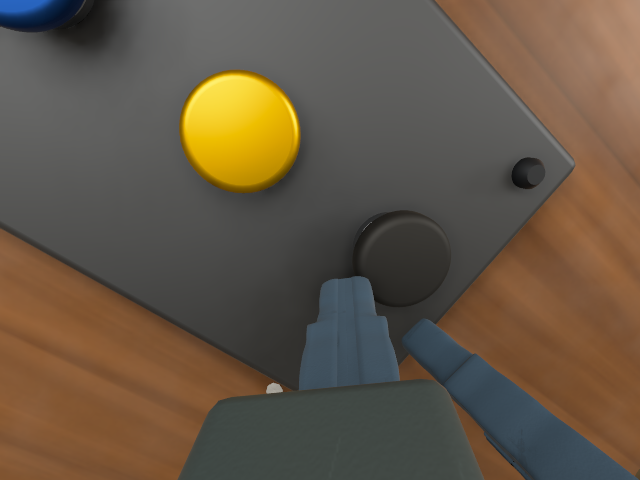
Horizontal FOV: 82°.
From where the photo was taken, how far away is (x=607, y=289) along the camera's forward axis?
0.808 feet

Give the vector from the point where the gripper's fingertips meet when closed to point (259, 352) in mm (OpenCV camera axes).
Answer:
(-45, 36, 33)

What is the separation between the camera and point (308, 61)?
162 mm

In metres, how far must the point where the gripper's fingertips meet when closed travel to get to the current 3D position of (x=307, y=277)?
0.03

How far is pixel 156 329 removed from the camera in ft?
0.66

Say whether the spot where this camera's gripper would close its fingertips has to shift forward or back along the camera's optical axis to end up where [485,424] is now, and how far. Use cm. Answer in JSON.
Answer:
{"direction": "back", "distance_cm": 4.6}

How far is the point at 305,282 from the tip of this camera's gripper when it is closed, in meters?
0.03

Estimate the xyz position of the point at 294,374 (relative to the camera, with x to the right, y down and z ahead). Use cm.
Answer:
(-1.4, 7.5, 20.7)

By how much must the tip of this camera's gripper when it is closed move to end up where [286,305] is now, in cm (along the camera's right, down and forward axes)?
(-3.0, 1.0, 2.8)

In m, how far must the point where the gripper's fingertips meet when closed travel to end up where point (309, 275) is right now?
0.03

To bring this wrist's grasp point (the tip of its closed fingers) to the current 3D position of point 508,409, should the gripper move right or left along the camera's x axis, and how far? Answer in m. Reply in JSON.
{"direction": "right", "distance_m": 0.048}

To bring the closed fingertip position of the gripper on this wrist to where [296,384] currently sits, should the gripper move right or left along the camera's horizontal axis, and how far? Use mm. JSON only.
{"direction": "left", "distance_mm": 25}

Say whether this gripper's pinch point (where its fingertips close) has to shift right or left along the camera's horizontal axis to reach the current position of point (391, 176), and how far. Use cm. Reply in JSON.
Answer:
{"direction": "right", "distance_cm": 2.3}

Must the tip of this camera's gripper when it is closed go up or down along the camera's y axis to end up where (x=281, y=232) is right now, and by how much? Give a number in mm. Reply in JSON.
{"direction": "up", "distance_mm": 28}

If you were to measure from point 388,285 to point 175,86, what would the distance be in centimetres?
12.6

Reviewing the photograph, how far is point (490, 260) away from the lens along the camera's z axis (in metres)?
0.21

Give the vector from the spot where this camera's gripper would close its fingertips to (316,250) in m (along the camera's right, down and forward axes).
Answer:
(-0.014, -0.019, 0.021)

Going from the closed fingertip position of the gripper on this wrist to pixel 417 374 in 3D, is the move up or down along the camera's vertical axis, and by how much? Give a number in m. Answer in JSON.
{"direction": "down", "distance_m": 0.063}

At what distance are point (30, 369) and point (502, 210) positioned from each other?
10.47 inches

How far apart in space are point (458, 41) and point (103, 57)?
0.501 ft
